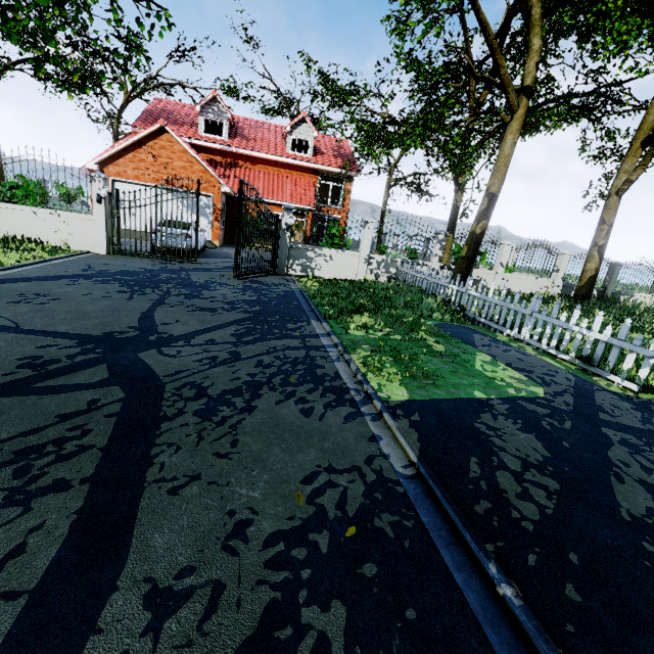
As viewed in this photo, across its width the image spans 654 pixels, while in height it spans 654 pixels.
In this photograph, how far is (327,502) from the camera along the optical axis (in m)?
2.43

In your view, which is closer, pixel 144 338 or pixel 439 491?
pixel 439 491

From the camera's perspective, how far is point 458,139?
16.0 metres

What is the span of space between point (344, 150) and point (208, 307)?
24.6m

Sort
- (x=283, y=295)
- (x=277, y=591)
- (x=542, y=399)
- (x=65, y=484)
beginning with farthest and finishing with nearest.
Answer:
(x=283, y=295), (x=542, y=399), (x=65, y=484), (x=277, y=591)

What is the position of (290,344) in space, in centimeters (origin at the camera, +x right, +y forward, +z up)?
(-61, 550, -30)

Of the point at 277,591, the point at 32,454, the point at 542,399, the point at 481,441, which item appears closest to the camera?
the point at 277,591

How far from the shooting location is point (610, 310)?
43.2ft

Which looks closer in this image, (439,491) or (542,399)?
(439,491)

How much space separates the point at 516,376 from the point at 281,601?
193 inches

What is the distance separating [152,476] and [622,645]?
3.02 m

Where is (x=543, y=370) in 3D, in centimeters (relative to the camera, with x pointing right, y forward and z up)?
(380, 575, -76)

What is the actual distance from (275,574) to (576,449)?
11.0 feet

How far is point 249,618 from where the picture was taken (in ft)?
5.41

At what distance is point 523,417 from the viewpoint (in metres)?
4.00

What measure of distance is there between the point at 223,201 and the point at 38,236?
34.2ft

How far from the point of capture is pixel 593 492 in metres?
2.86

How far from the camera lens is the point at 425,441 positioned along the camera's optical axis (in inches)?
132

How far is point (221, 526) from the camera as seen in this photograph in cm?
211

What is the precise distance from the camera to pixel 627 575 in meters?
2.15

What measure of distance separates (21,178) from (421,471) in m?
14.2

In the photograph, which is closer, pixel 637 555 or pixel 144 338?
pixel 637 555

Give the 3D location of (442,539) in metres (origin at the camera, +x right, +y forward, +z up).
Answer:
(0.82, 2.30, -1.49)
